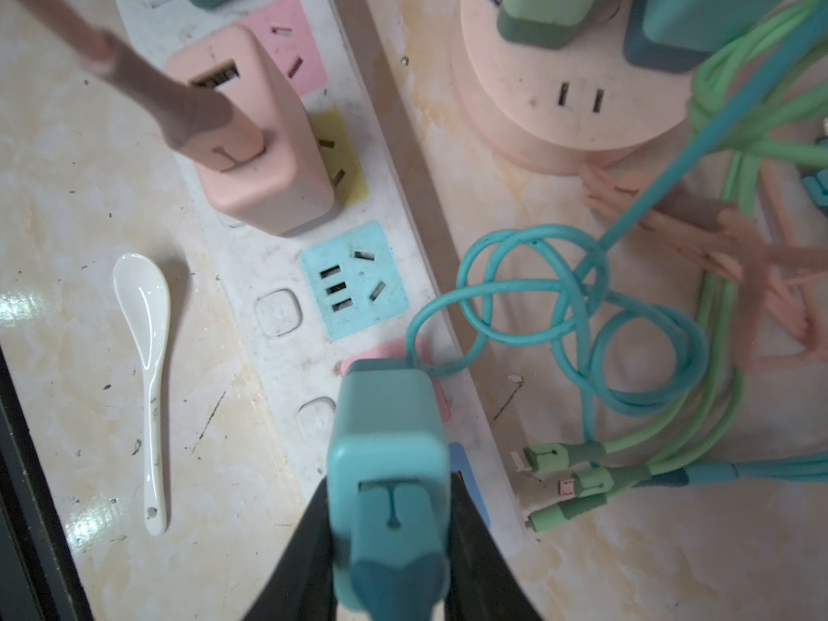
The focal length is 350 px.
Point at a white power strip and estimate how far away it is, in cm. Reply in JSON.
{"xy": [298, 358], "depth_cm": 13.1}
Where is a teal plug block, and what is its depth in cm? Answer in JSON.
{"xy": [388, 449], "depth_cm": 7.0}
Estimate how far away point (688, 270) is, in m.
0.154
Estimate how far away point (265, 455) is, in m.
0.167
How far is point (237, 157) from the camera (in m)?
0.081
